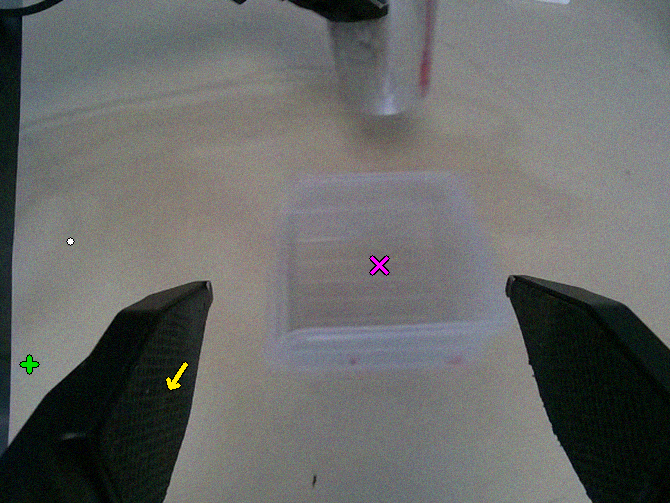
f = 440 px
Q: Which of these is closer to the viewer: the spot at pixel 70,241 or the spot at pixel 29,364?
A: spot at pixel 29,364
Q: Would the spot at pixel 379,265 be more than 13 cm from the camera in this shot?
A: Yes.
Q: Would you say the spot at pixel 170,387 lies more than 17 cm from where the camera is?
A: No.
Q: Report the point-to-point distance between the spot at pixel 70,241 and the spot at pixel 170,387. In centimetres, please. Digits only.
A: 25.0
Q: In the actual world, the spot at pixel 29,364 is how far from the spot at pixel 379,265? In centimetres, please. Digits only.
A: 19.8
